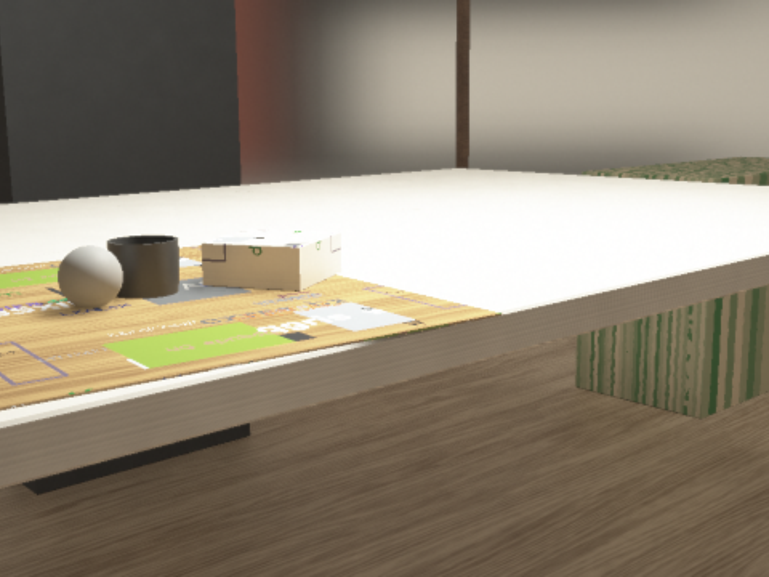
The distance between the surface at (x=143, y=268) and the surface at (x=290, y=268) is 10 cm.
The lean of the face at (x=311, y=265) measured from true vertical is 0 deg.
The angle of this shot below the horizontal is 11 deg.
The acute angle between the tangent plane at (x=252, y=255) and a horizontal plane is 90 deg.
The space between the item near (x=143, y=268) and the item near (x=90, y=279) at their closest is 1 cm.
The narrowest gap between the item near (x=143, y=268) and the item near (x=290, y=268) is 2 cm.
